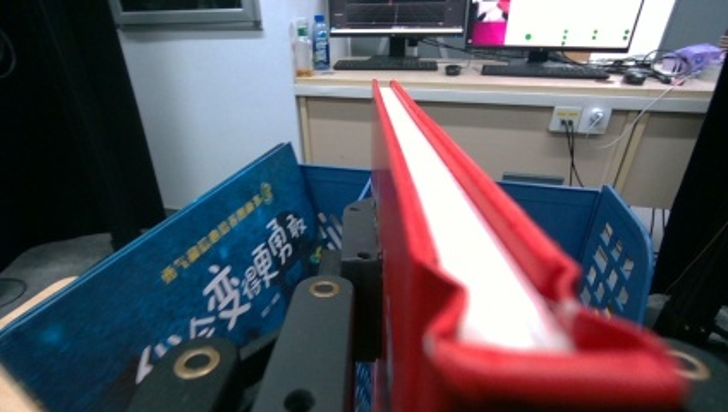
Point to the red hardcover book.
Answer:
[464, 258]

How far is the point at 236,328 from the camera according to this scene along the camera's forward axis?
0.228 meters

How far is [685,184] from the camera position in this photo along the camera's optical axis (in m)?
1.043

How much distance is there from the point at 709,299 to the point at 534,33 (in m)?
1.103

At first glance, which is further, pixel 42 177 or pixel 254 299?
pixel 42 177

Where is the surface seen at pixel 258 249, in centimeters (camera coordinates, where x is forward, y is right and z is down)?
(25.4, -7.1, 3.0)

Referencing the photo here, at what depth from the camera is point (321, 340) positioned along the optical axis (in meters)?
0.065

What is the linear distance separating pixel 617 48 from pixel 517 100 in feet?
1.781

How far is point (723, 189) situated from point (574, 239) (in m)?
1.078

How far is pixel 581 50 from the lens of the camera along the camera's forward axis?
147.5 cm

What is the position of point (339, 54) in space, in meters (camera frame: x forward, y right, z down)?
(1.732, -0.110, -0.708)

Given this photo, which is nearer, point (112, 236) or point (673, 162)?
point (673, 162)

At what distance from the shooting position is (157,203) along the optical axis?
1535mm

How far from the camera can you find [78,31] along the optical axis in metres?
1.229

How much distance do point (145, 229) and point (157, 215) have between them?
98 mm

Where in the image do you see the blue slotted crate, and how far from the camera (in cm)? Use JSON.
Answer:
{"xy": [618, 249], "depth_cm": 23.2}

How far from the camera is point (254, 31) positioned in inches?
53.63

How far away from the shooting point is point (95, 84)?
4.283ft

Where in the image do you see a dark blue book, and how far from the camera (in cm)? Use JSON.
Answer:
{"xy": [172, 275], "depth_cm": 18.9}
